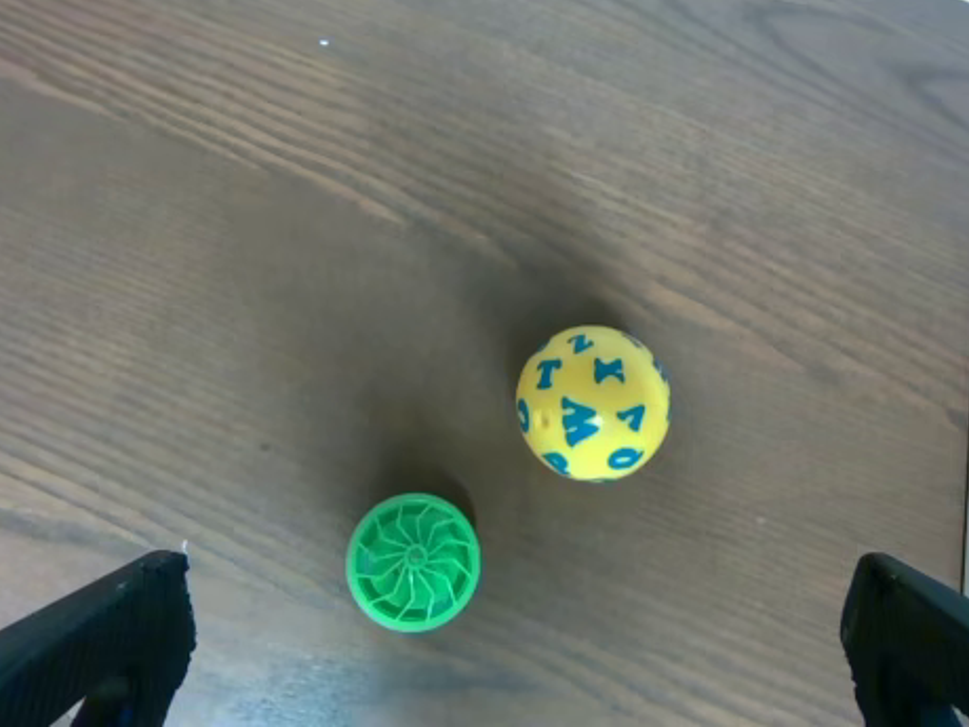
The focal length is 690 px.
- the yellow ball at <595, 393> z-depth: 26.1cm
- width across the green ribbed disc at <411, 567>: 5.0cm
- the green ribbed disc at <411, 567> distance from the yellow ball at <595, 393>: 9.6cm
- the yellow ball at <595, 393> width across: 6.0cm
- lens-to-green ribbed disc at <411, 567> distance: 26.0cm
